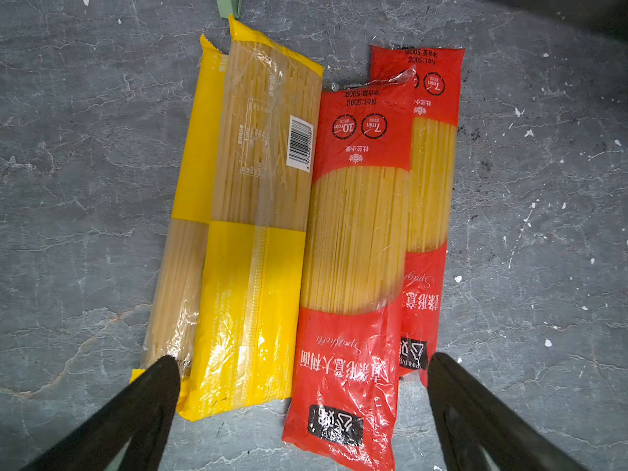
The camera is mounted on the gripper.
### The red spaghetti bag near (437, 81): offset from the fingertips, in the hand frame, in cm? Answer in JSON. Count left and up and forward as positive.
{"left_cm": -12.0, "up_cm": 9.0, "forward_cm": 20.6}

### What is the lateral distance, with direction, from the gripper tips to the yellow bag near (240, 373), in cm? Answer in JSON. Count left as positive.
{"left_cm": 4.5}

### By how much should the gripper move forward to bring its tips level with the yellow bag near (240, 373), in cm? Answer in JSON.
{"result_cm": 5.9}

